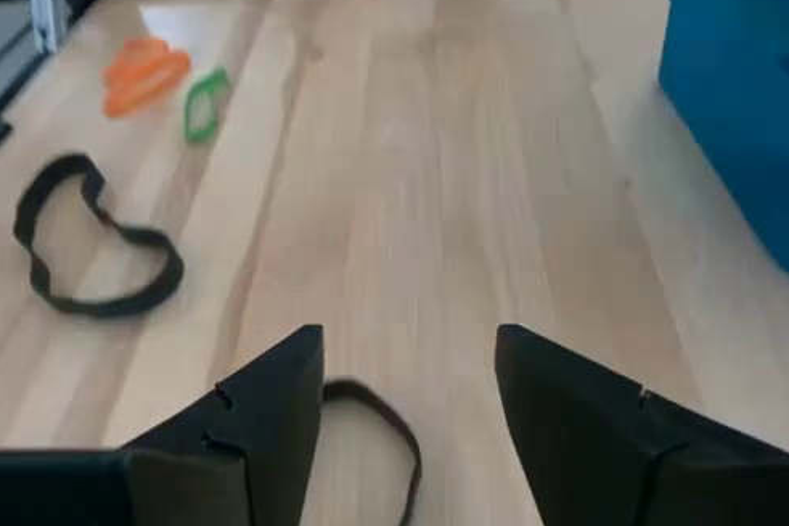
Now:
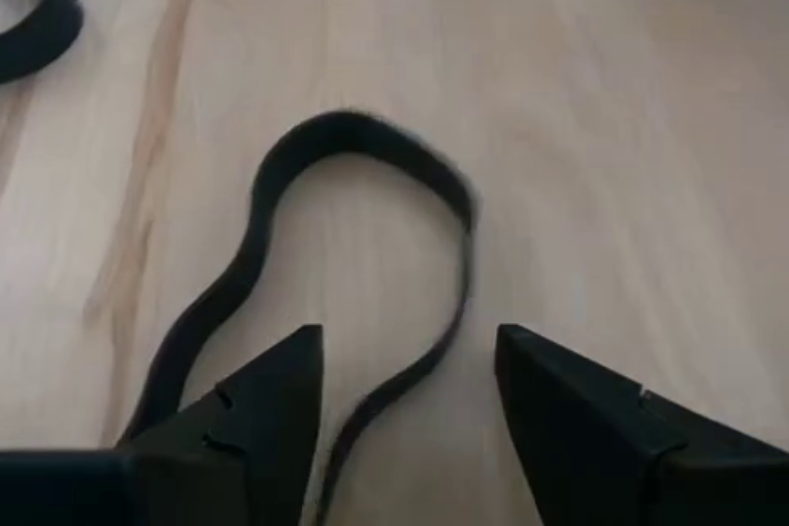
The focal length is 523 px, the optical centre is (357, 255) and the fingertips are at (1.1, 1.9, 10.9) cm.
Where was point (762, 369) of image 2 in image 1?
out of view
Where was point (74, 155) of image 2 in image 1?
[169, 374]
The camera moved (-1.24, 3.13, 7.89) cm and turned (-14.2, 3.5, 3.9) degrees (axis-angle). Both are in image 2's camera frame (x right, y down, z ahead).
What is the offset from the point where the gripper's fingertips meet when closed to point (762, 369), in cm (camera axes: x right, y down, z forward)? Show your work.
Match in image 1: out of view, so can't triangulate
Depth by eye: about 10.8 cm
Right of the camera = (x - centre x) * depth / focal length = (762 - 357) * 10.8 / 523 = 8.4 cm
Down from the camera = (y - centre y) * depth / focal length = (369 - 255) * 10.8 / 523 = 2.4 cm
Offset = (right, down, depth) - fingertips = (8.4, 2.4, 10.8) - (1.1, 1.9, 10.9) = (7.3, 0.5, -0.1) cm
Would the fingertips close on that exact spot? no
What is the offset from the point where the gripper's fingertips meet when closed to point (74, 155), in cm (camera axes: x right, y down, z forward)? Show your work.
Match in image 1: (169, 374)
Lens distortion: small
With the camera's turn undone = (169, 374) rotated by (14.2, -3.5, -3.9) degrees = (142, 257)
Disparity in y = 257 - 155 = 102 px
Pixels from centre = 257 - 255 = 2 px
Depth = (focal length * move down - pixels from centre * move ahead) / disparity = (523 * 3.13 - 2 * 7.89) / 102 = (1636.99 - 15.78) / 102 = 1621.21 / 102 = 15.9 cm
Right of the camera = (x - centre x) * depth / focal length = (74 - 357) * 15.9 / 523 = -8.6 cm
Down from the camera = (y - centre y) * depth / focal length = (155 - 255) * 15.9 / 523 = -3.0 cm
Offset = (right, down, depth) - fingertips = (-8.6, -3.0, 15.9) - (1.1, 1.9, 10.9) = (-9.7, -4.9, 5.0) cm
Would the fingertips close on that exact spot? no
